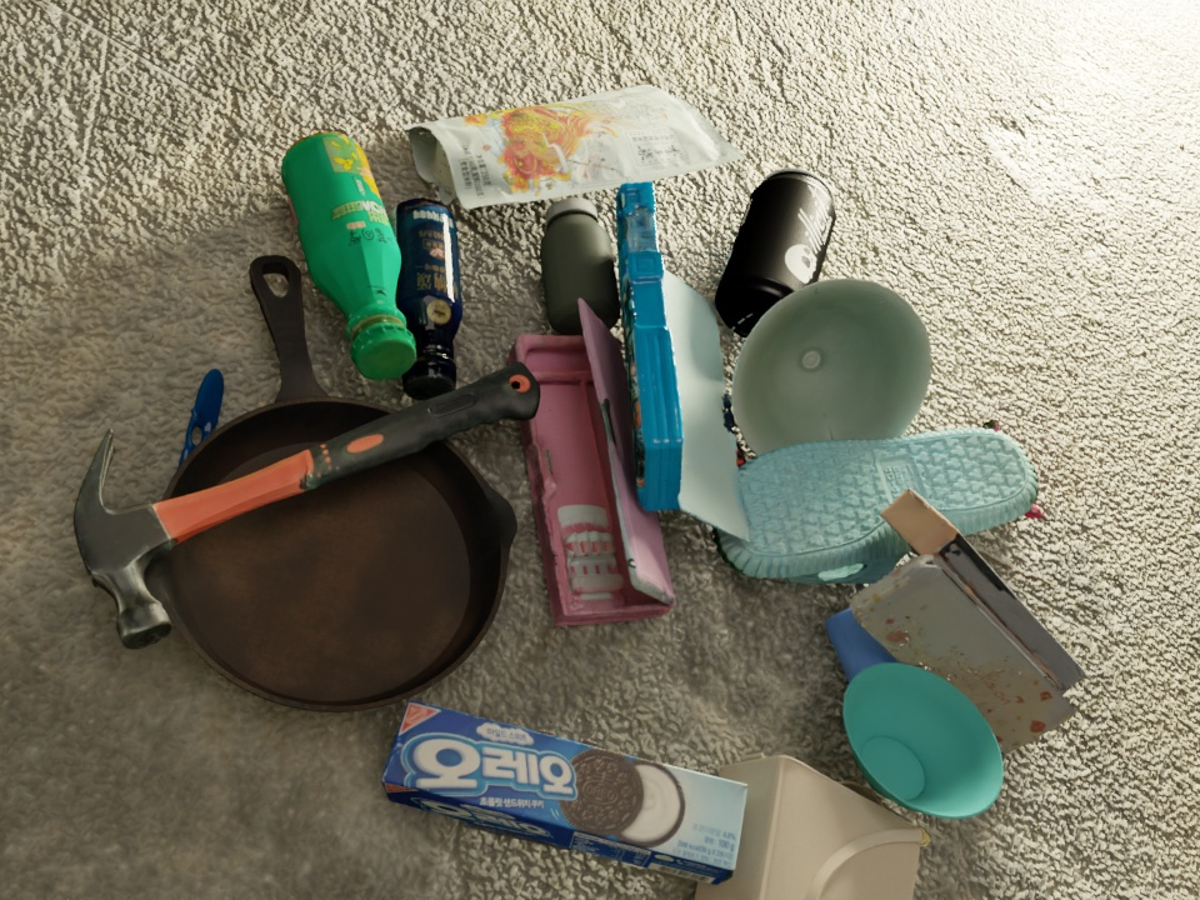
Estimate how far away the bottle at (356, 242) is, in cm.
84.4
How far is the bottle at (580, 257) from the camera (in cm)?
93.8
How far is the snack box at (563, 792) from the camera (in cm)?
73.1
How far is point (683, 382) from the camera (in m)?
0.842
